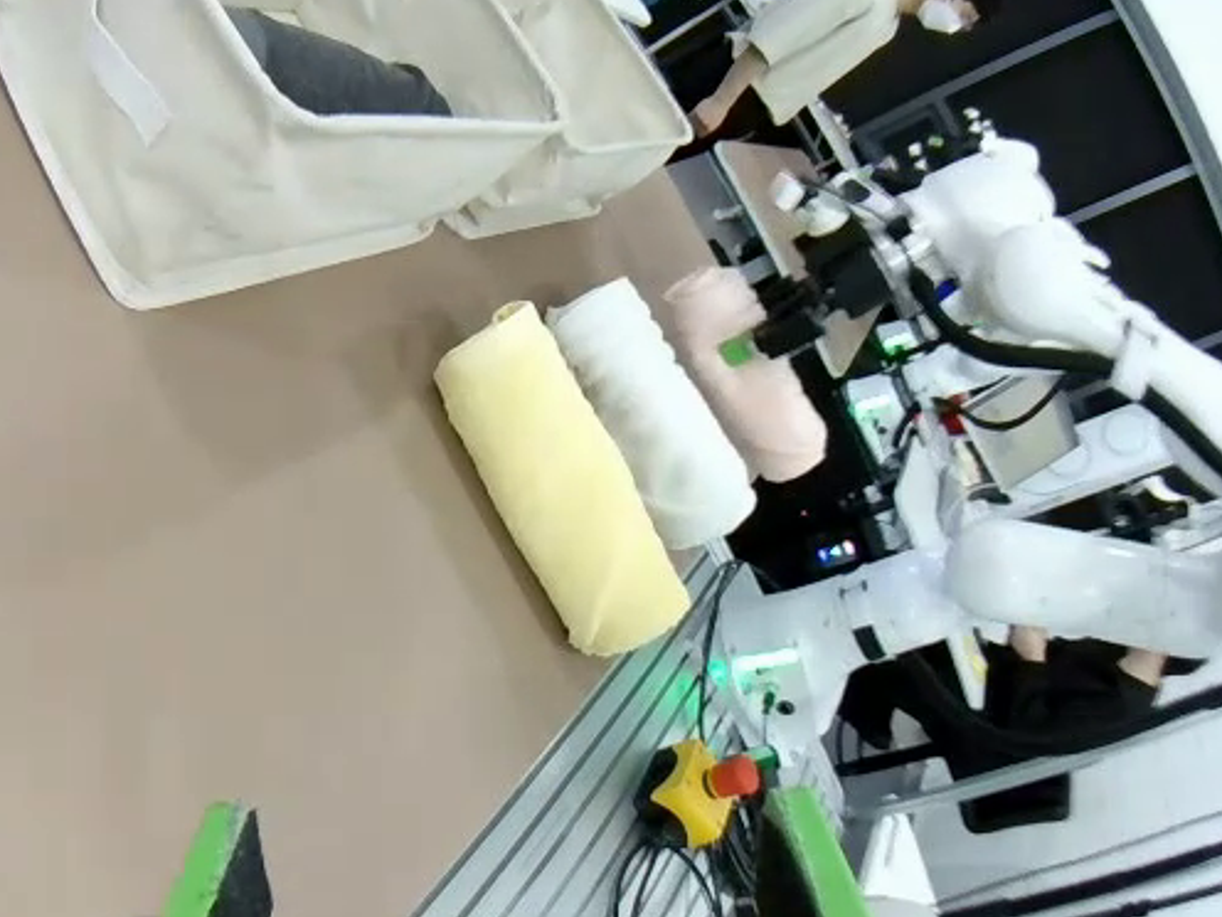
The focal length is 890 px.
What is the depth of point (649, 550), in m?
0.529
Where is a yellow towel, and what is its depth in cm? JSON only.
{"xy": [553, 469], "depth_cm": 51.8}
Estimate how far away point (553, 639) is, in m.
0.560
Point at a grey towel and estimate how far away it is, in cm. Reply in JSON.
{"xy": [321, 75], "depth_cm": 43.3}
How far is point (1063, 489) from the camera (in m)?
3.692
